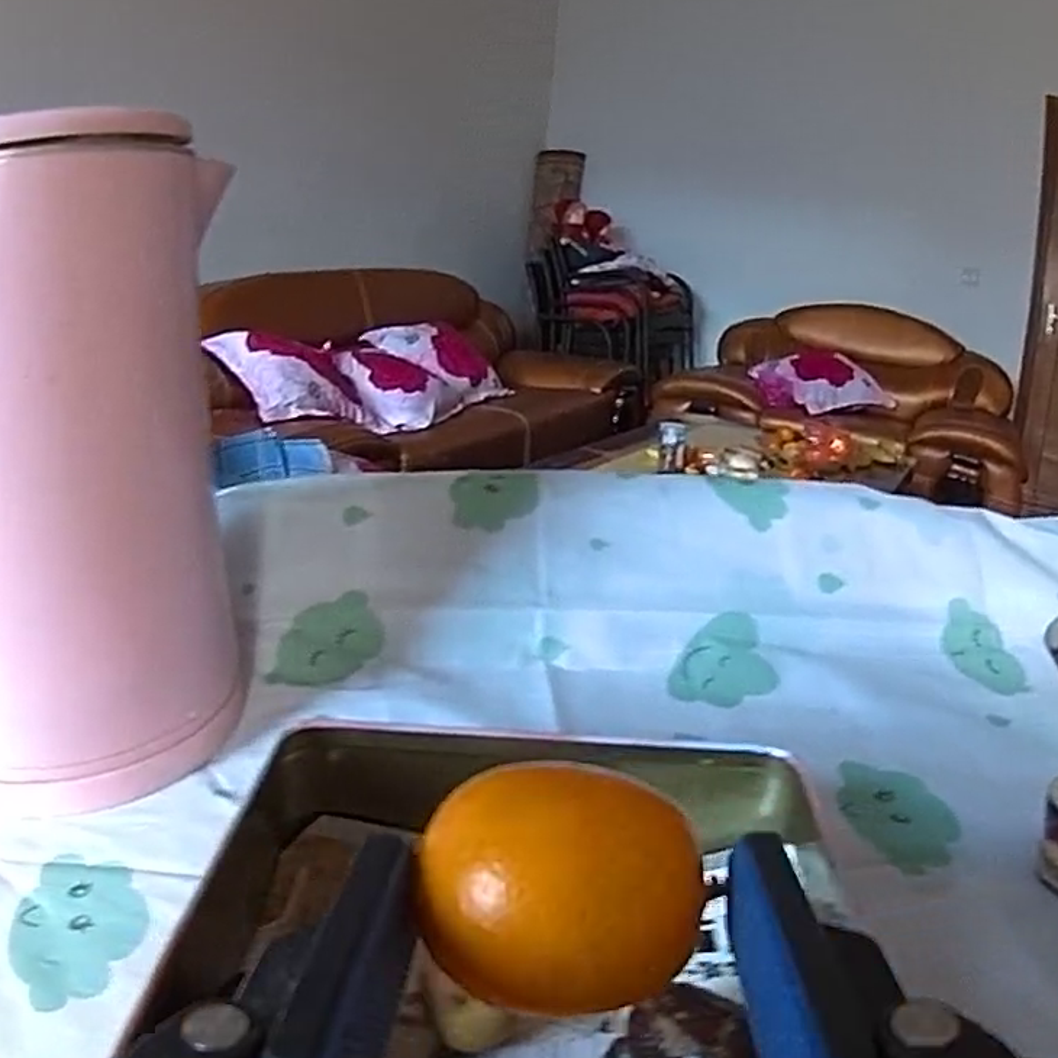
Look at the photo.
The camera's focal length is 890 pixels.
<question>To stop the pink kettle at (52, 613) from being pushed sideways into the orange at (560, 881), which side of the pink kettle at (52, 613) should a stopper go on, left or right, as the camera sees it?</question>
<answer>right</answer>
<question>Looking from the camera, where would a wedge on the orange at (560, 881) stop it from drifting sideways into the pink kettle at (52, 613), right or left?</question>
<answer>left</answer>
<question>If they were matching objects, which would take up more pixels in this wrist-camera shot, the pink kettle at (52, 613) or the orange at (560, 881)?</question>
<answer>the orange</answer>
